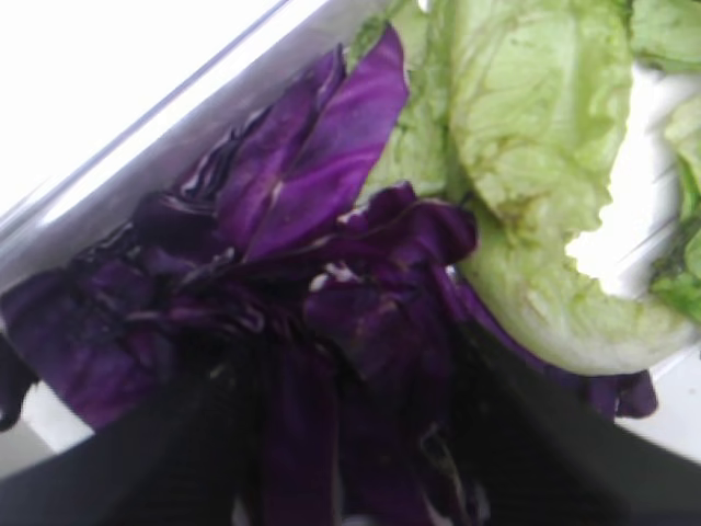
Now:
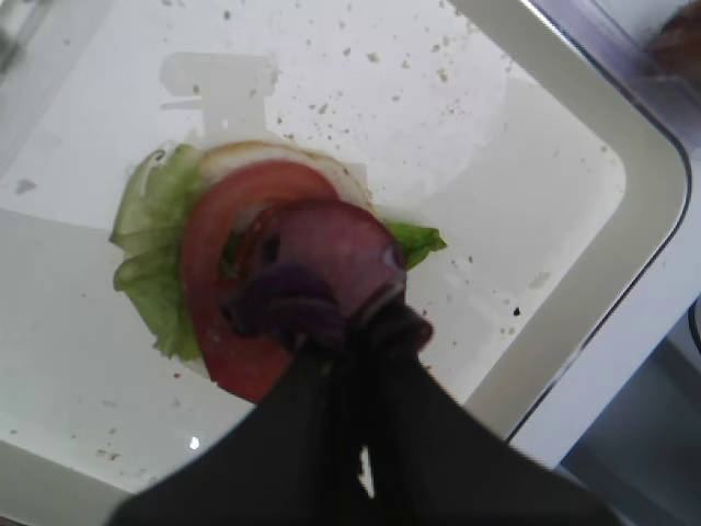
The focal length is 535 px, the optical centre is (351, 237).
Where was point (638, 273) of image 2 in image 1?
out of view
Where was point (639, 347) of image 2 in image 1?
out of view
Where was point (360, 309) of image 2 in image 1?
moved
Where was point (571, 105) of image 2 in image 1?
out of view
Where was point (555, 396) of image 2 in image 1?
out of view
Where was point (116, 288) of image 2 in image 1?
out of view
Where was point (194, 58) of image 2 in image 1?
out of view
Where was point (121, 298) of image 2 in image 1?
out of view
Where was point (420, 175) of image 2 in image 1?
out of view
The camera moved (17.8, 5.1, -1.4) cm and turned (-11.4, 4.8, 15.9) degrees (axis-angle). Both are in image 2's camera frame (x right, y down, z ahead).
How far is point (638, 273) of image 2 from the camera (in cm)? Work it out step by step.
Match in image 1: out of view, so can't triangulate
Estimated depth ~ 21.7 cm
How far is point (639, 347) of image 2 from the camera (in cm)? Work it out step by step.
Match in image 1: out of view, so can't triangulate
Estimated depth ~ 26.2 cm
